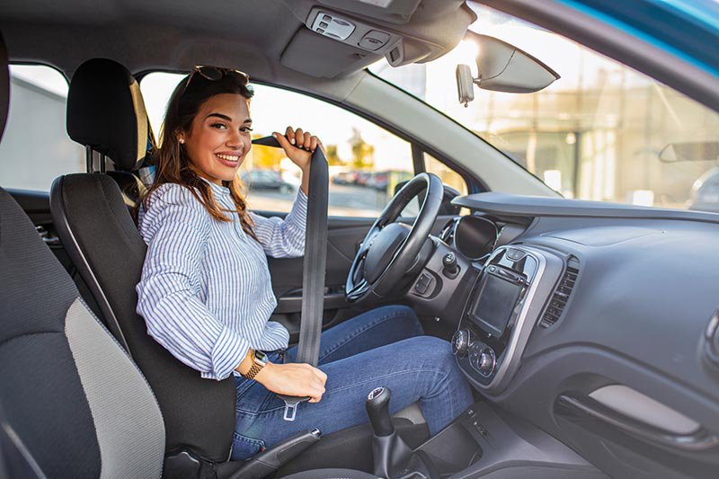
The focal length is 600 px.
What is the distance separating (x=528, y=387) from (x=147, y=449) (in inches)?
32.9

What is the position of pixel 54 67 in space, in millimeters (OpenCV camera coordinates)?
(-1203, -677, 2348)

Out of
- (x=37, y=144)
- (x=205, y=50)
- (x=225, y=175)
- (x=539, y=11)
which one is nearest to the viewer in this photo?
(x=539, y=11)

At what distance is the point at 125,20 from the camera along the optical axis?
6.87 feet

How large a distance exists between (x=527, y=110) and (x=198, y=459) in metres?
2.58

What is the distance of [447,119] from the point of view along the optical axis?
2322mm

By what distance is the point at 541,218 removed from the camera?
1.68 metres

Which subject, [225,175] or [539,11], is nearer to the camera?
[539,11]

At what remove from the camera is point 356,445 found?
148cm

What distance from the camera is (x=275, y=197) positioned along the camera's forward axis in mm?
3277

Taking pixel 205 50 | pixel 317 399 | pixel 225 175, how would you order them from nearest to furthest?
pixel 317 399 → pixel 225 175 → pixel 205 50

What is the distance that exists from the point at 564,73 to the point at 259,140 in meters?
1.06

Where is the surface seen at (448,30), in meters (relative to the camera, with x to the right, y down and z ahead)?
(0.16, -0.37, 1.06)

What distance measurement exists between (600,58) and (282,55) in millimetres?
1557

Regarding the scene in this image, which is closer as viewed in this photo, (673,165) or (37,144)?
(673,165)

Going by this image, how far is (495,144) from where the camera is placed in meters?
2.37

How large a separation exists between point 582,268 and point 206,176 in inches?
40.4

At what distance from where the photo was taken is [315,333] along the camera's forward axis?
64.8 inches

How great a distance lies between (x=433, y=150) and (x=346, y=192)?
173cm

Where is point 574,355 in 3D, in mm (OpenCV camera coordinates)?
(436, 235, 1207)

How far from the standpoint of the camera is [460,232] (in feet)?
6.57

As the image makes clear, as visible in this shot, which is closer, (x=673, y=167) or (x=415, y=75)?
(x=673, y=167)

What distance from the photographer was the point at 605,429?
3.99ft
